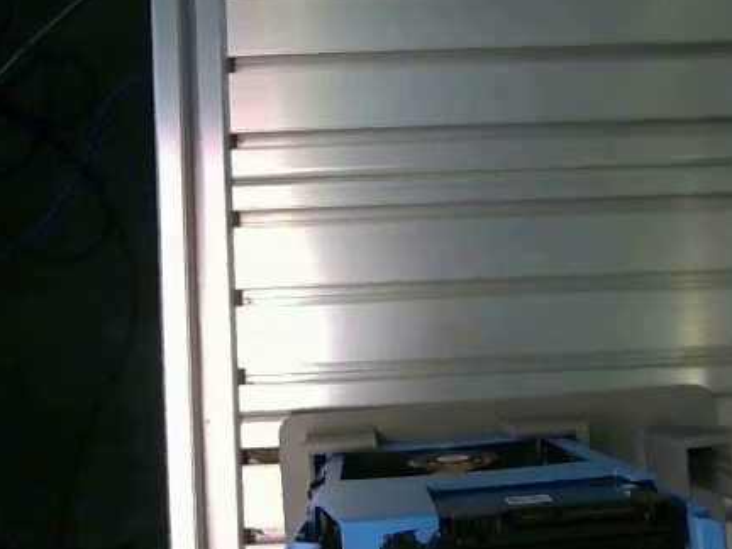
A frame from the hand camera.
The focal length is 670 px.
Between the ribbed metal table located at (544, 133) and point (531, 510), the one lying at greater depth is the ribbed metal table located at (544, 133).
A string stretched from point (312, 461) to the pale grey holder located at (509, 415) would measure 3.9 inches.
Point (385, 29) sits 13.8 inches from the camera.
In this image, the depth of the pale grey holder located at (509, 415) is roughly 12.9 inches.
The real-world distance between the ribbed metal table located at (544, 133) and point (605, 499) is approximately 8.3 inches.
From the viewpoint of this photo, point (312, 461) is 12.1 inches away.
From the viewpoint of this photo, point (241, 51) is 13.7 inches away.
